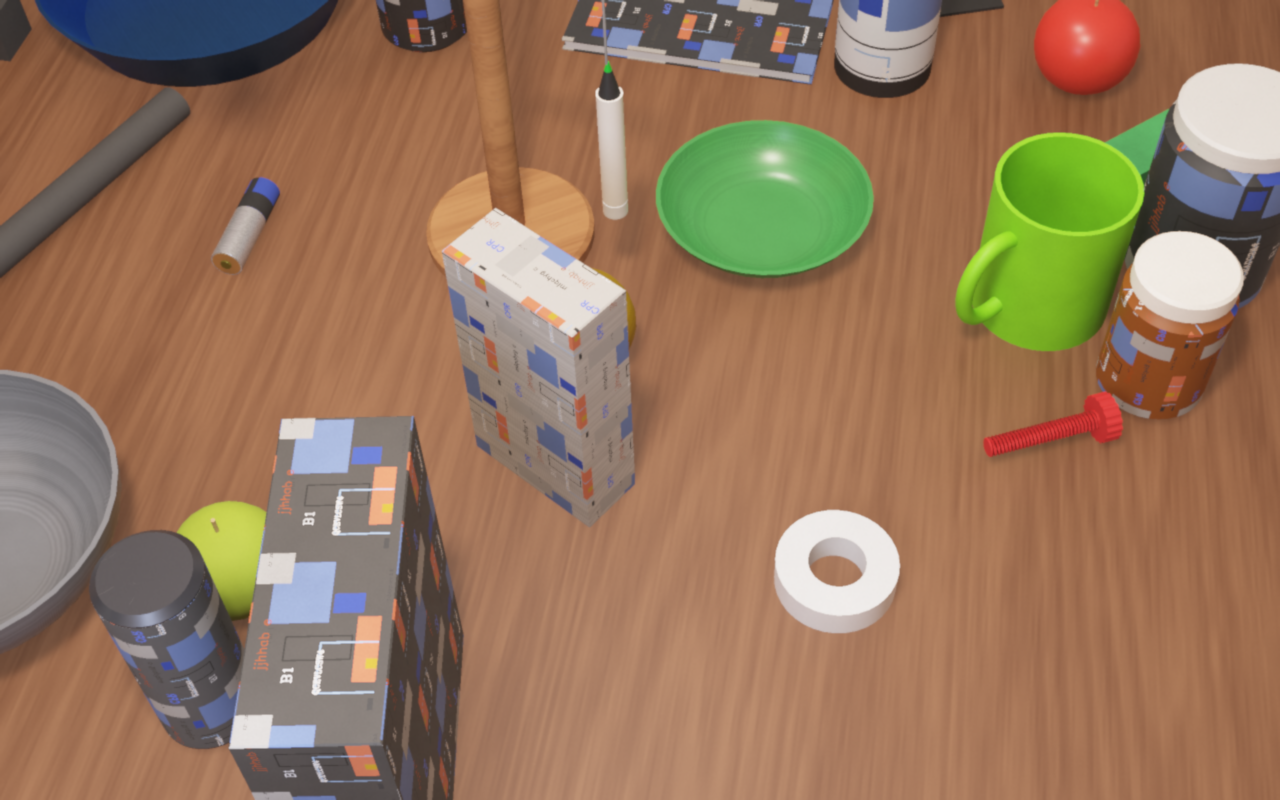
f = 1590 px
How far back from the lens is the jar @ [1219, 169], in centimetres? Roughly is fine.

90 centimetres

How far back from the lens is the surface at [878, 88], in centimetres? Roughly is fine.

112 centimetres

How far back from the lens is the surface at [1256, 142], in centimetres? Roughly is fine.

89 centimetres

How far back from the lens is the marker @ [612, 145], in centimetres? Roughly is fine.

91 centimetres

